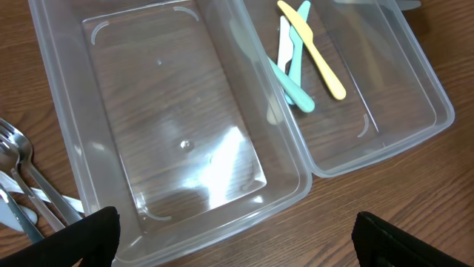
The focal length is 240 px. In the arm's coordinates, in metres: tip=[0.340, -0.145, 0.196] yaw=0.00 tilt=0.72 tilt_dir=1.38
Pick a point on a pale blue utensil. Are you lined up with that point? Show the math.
Pale blue utensil: at (304, 10)
Where the gripper would land if it went straight down: (209, 204)
Error right in the picture: about 0.135 m
Error up in the picture: about 0.286 m
Picture right, in the arm's axes = (cos(yaw), sin(yaw)) = (cos(0.00), sin(0.00)) = (1.000, 0.000)
Picture up, in the arm's axes = (-sin(yaw), cos(yaw)) = (0.000, 1.000)
Move = error right * picture right + error up * picture up = 0.135 * (1.000, 0.000) + 0.286 * (0.000, 1.000) = (0.135, 0.286) m
New position = tip + move = (0.340, -0.145) + (0.135, 0.286) = (0.475, 0.141) m
Length of the move = sqrt(0.135^2 + 0.286^2) = 0.316 m
Lined up (within 0.02 m)? 0.316 >= 0.02, so no
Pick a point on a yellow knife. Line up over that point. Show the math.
Yellow knife: at (333, 82)
Where the gripper would land if it went straight down: (209, 204)
Error right in the picture: about 0.170 m
Error up in the picture: about 0.167 m
Picture right, in the arm's axes = (cos(yaw), sin(yaw)) = (cos(0.00), sin(0.00)) = (1.000, 0.000)
Picture up, in the arm's axes = (-sin(yaw), cos(yaw)) = (0.000, 1.000)
Move = error right * picture right + error up * picture up = 0.170 * (1.000, 0.000) + 0.167 * (0.000, 1.000) = (0.170, 0.167) m
New position = tip + move = (0.340, -0.145) + (0.170, 0.167) = (0.510, 0.022) m
Length of the move = sqrt(0.170^2 + 0.167^2) = 0.238 m
Lined up before moving (within 0.02 m)? 0.238 >= 0.02, so no
